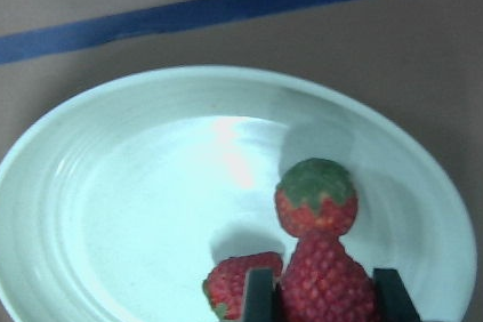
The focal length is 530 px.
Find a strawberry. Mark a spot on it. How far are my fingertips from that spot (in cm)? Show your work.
Where the fingertips would meet: at (324, 298), depth ≈ 15.9 cm
Strawberry: at (314, 193), depth ≈ 18.7 cm
Ahead = object depth − fingertip depth = 18.7 − 15.9 = 2.8 cm
Right of the fingertips ≈ -0.2 cm
Down from the fingertips ≈ -3.0 cm
Straight-line distance = √(ahead² + right² + down²) = √(2.8² + (-0.2)² + (-3.0)²) = 4.1 cm
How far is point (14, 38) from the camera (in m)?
0.188
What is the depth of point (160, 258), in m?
0.239
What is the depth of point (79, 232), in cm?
22.8
